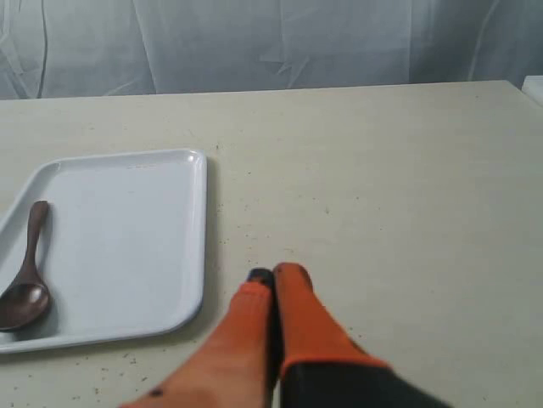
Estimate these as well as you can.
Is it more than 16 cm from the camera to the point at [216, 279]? yes
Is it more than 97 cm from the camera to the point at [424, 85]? no
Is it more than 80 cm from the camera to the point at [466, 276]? no
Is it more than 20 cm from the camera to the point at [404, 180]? yes
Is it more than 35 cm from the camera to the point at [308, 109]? yes
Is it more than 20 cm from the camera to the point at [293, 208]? yes
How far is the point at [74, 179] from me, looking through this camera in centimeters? ~47.3 cm
